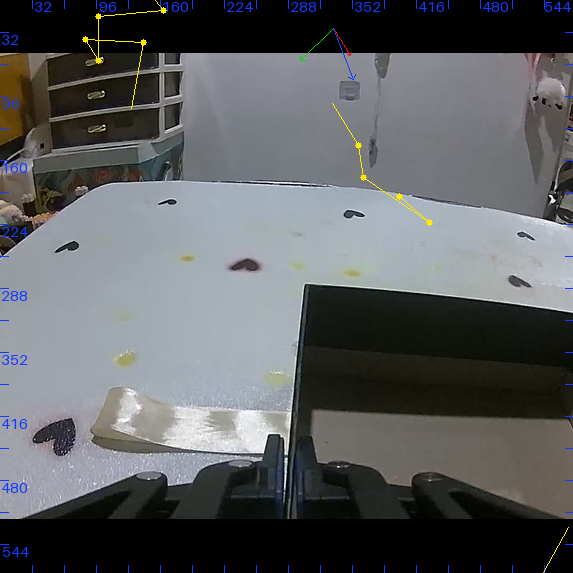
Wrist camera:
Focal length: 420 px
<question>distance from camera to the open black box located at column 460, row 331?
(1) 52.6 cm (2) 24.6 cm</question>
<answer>2</answer>
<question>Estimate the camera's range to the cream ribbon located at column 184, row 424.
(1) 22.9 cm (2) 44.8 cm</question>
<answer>1</answer>
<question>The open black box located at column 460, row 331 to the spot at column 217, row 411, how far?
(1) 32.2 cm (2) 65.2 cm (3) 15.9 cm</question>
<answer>3</answer>
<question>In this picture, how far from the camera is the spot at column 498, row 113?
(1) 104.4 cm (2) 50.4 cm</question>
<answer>1</answer>
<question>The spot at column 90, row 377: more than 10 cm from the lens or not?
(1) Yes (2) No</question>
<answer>1</answer>
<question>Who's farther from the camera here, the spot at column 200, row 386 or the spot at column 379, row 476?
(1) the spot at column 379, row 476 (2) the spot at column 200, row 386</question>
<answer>2</answer>
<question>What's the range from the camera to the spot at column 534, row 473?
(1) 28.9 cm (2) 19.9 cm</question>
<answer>2</answer>
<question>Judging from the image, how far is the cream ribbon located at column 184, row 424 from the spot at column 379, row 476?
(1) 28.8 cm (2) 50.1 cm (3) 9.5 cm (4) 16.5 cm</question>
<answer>4</answer>
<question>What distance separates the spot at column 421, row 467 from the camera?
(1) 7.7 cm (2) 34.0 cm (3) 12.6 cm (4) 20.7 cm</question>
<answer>4</answer>
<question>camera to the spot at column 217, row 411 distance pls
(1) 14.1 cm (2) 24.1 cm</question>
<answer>2</answer>
